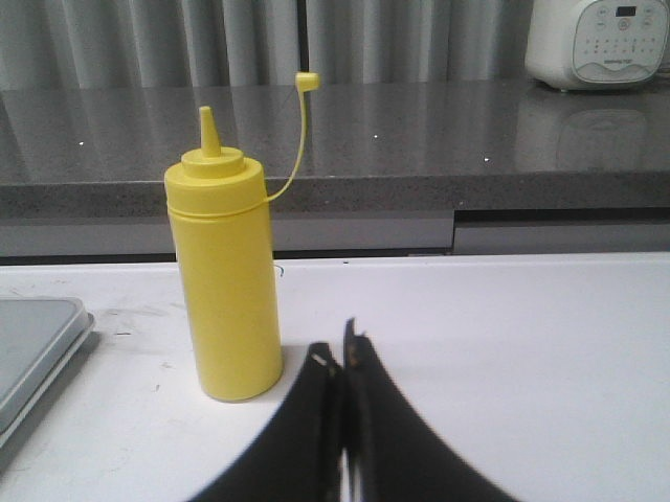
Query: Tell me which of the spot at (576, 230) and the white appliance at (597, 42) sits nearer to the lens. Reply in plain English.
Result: It's the spot at (576, 230).
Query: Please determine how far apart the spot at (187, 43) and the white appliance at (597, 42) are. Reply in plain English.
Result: Best guess: 30 in.
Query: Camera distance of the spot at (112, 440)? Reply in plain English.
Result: It's roughly 13 in from the lens.
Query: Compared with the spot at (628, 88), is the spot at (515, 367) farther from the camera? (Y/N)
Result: N
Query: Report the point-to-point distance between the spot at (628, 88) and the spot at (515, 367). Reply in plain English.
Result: Around 29 in.
